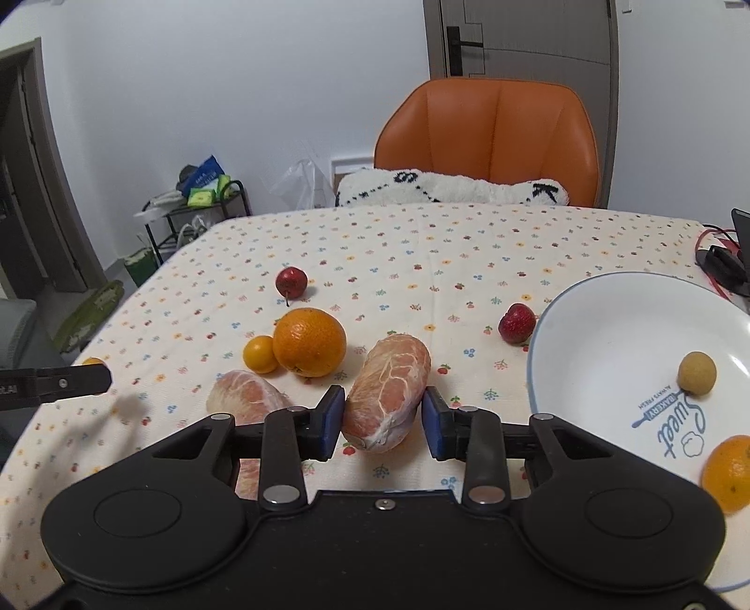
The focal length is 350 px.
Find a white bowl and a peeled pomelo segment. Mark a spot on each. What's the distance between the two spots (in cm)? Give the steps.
White bowl: pixel (605, 338), depth ≈ 18.6 cm
Peeled pomelo segment: pixel (386, 391), depth ≈ 13.0 cm
Offset across the image ≈ 13.6 cm
Depth offset = 18.6 − 13.0 = 5.6 cm
Straight-line distance = √(offset across the image² + depth offset²) = √(13.6² + 5.6²) = 14.7 cm
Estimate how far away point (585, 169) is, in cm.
50.2
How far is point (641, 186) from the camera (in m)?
1.117
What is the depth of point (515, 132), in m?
0.614
